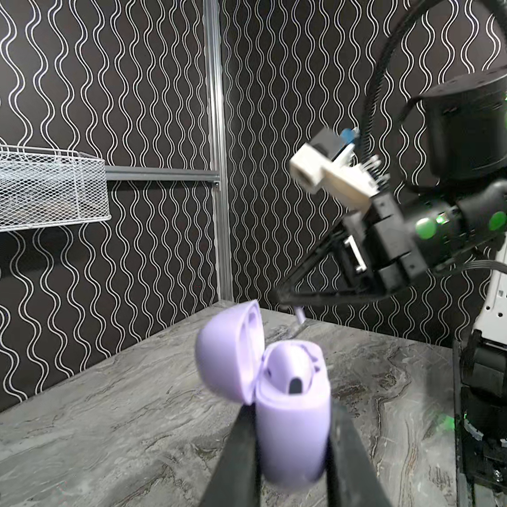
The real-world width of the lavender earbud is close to 0.014 metres.
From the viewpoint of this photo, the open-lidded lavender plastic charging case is 0.072 metres away.
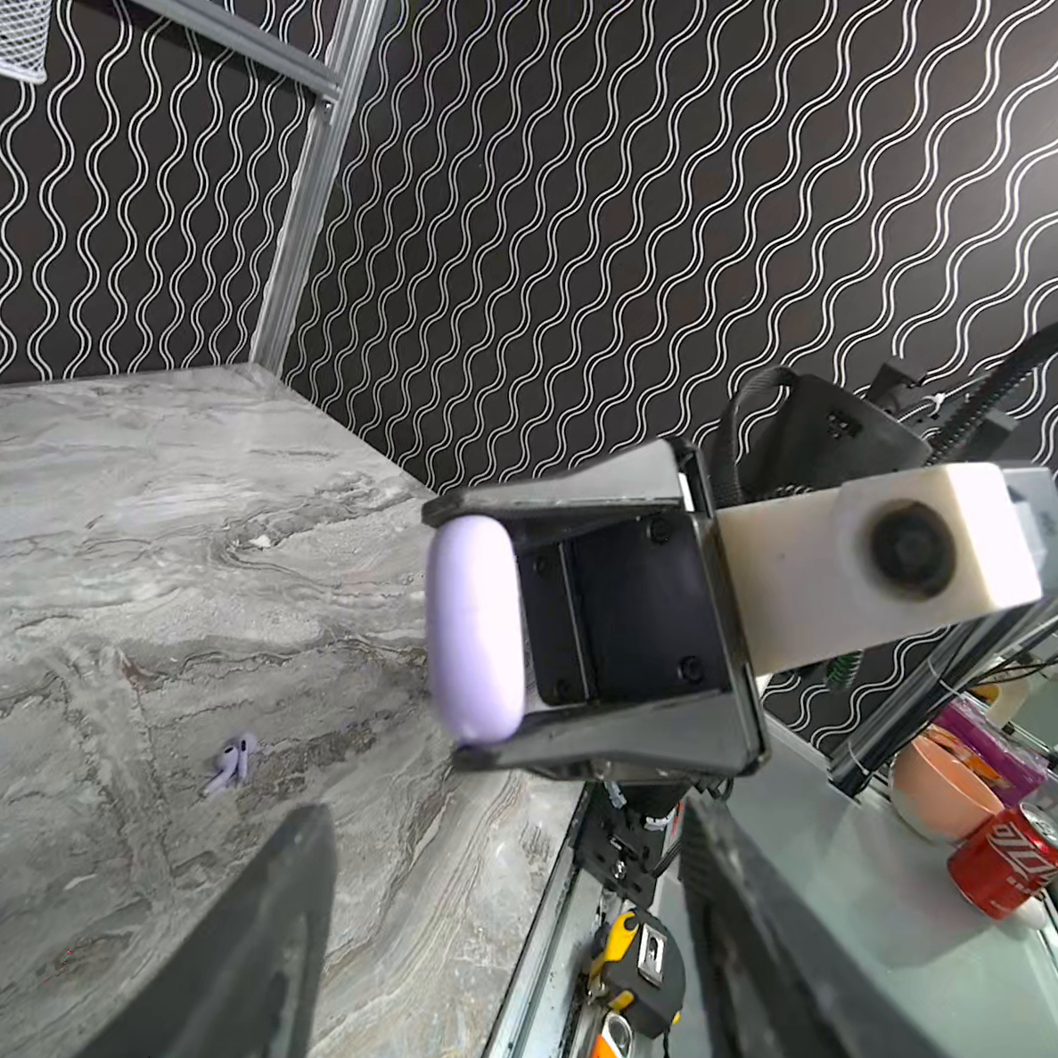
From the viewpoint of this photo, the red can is 0.644 metres away.
